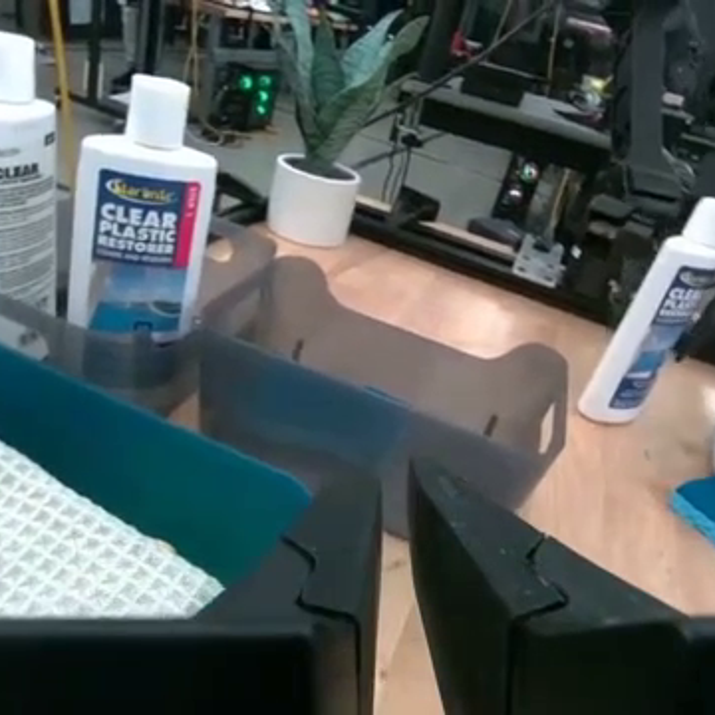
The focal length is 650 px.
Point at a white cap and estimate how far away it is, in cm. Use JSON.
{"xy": [157, 92], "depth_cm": 29.2}
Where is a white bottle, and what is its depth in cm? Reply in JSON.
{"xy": [684, 271], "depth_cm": 44.6}
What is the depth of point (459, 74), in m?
1.123
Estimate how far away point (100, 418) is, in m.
0.276
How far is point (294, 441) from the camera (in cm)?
33.0
